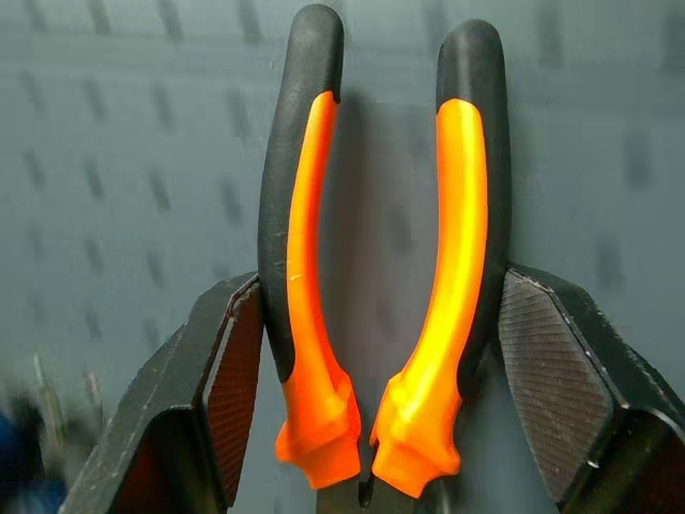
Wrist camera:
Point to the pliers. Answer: <458, 236>
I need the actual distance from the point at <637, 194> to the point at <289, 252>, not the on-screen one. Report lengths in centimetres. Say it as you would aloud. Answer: Nine centimetres
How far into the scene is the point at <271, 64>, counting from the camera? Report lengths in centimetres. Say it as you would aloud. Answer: Twelve centimetres
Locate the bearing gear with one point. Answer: Bearing gear not found
